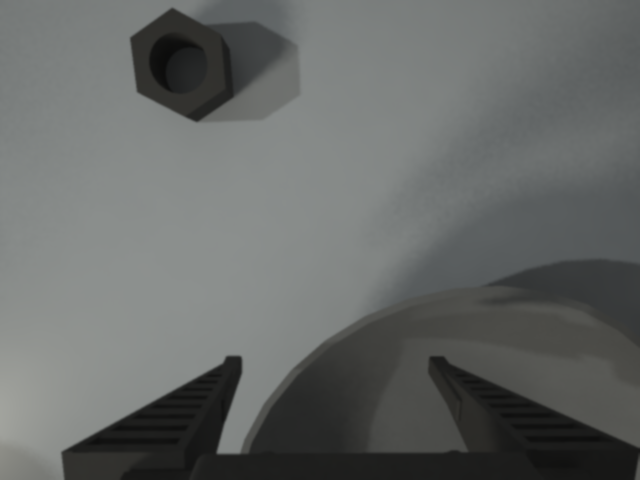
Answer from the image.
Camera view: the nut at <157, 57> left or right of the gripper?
left

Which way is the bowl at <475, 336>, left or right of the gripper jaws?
right

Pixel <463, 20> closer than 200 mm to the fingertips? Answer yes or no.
yes

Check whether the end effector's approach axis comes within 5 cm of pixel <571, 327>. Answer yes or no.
no

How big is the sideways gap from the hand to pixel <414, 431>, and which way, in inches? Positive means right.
+1.6

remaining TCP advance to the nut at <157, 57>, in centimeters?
3.0

